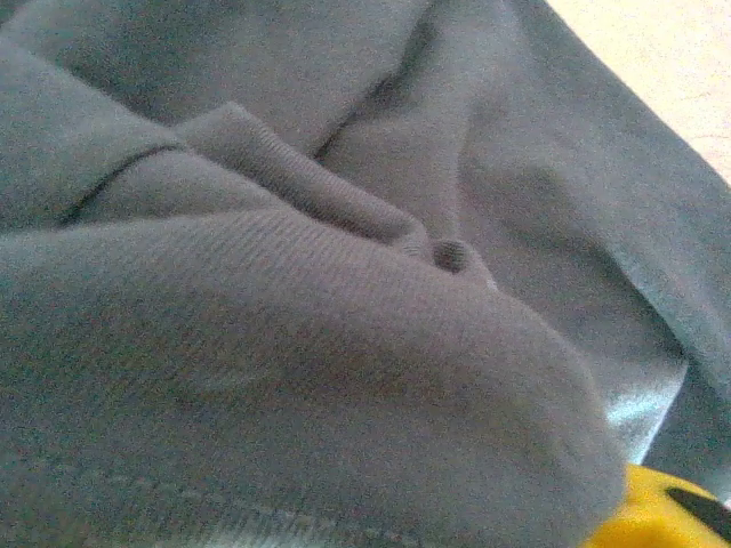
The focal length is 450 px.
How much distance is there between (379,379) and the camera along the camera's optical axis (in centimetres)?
5.6

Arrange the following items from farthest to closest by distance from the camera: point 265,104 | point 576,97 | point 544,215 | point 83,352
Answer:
point 576,97
point 544,215
point 265,104
point 83,352

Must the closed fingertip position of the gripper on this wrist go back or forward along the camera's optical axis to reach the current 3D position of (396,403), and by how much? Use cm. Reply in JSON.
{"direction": "back", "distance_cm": 3.7}

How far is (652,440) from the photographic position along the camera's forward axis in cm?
15.0

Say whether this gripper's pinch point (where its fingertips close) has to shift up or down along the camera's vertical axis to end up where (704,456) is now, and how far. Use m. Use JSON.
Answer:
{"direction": "down", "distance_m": 0.026}

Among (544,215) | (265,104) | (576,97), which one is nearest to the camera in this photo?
(265,104)

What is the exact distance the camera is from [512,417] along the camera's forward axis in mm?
55

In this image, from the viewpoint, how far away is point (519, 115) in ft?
0.499

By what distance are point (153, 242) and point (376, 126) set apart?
3.32 inches

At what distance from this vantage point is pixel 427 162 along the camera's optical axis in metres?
0.122

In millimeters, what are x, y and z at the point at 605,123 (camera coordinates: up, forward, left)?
(55, 160, -88)

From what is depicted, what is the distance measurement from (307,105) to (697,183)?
13.7 cm

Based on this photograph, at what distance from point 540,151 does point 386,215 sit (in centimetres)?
8.2

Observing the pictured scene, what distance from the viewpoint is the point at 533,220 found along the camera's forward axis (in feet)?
0.463

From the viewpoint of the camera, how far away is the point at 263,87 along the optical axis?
119 millimetres

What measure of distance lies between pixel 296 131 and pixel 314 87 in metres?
0.014

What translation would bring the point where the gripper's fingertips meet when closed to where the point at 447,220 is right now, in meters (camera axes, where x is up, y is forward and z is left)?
(0.050, 0.028, -0.022)

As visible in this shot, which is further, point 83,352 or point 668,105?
point 668,105

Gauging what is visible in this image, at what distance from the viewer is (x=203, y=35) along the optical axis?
0.399ft

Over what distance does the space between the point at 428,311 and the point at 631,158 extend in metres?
0.137

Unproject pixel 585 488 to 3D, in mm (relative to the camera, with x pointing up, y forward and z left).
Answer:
(-26, 55, -28)

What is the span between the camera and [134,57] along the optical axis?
0.114 m

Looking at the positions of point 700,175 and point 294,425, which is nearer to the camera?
point 294,425

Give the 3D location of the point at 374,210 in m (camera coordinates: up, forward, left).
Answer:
(0.013, 0.090, -0.003)

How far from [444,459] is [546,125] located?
0.444ft

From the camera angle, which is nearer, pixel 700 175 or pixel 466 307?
pixel 466 307

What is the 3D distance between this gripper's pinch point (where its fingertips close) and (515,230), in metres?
0.085
